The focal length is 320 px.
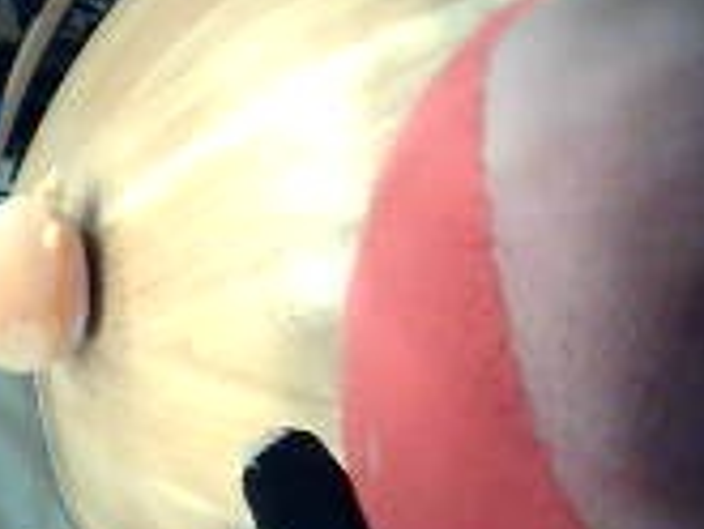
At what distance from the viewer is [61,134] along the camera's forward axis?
9.90 inches

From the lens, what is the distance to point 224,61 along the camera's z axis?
12.3 cm

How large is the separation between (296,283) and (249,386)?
4.4 centimetres

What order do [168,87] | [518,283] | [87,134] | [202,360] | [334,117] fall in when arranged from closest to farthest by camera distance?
[518,283] → [334,117] → [202,360] → [168,87] → [87,134]

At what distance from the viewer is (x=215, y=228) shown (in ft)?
0.390

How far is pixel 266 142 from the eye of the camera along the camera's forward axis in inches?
4.27

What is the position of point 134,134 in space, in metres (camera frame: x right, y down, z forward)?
(-0.128, -0.079, 0.158)

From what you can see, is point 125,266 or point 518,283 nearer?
point 518,283

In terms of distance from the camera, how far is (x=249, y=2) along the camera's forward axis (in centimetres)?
11.9

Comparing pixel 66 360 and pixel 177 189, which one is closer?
pixel 177 189

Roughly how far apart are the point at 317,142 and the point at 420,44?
44mm

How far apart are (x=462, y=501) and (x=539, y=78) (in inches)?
1.76

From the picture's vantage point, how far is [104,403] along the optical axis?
0.172 meters

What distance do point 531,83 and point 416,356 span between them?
3.1 cm

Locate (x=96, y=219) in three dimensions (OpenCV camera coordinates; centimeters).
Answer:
(-17.4, -3.2, 17.9)

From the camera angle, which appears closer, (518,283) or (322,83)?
(518,283)

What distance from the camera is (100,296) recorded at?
0.172 m

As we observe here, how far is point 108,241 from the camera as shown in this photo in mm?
167

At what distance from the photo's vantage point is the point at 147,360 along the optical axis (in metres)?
0.142

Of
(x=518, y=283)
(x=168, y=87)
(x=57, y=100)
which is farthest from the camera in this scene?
(x=57, y=100)

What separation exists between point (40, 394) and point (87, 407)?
0.707 feet

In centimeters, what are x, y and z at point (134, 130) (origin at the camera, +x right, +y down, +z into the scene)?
(-12.9, -8.2, 15.8)

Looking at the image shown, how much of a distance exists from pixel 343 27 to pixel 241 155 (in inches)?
2.34
